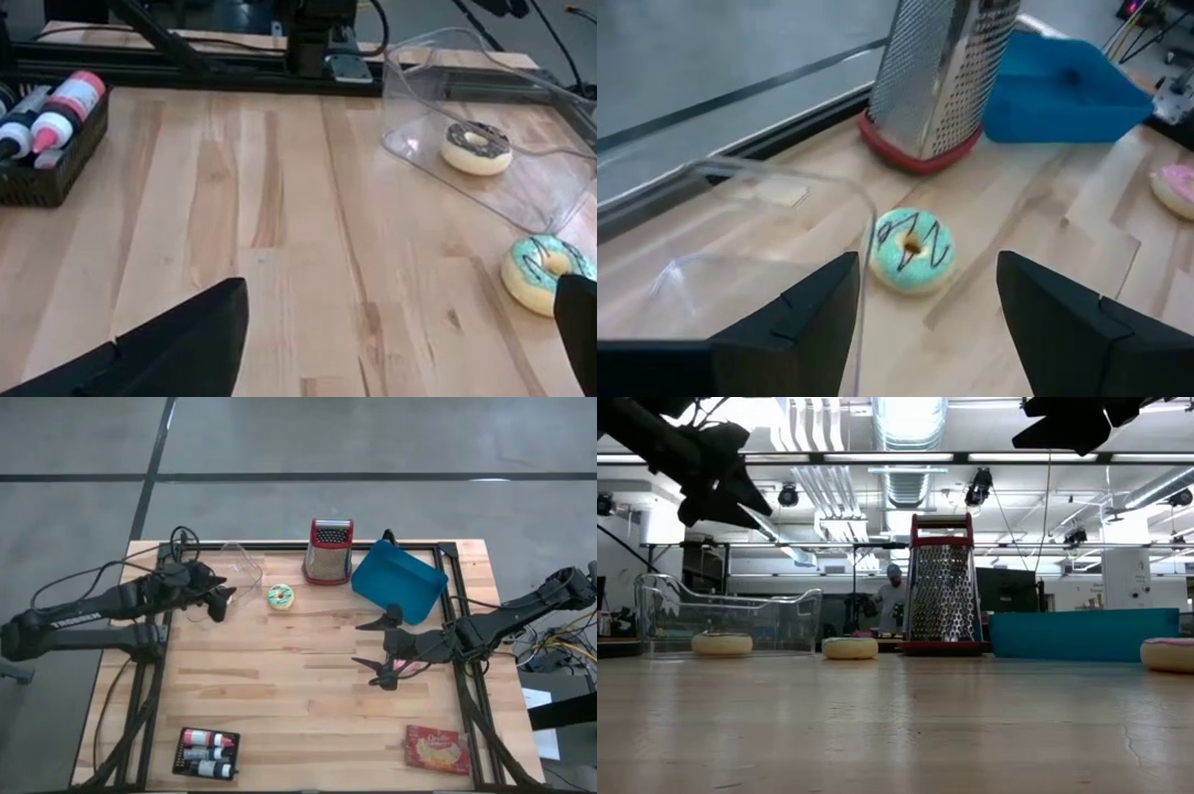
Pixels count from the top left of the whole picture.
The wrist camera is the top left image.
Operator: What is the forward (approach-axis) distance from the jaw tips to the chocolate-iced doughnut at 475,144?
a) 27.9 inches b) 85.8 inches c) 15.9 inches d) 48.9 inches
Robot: c
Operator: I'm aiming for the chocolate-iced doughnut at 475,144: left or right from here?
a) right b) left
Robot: a
